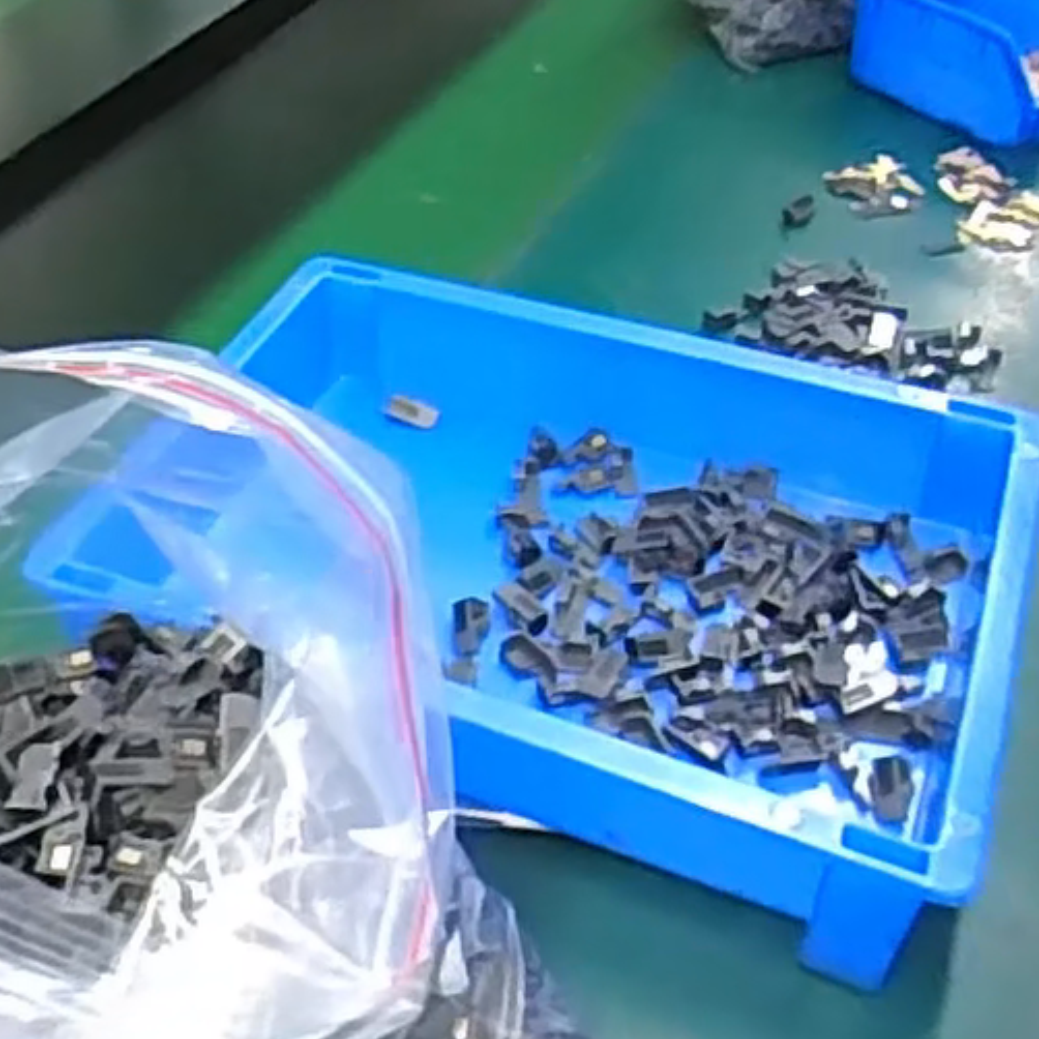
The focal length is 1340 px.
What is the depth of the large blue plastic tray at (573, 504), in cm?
49.3
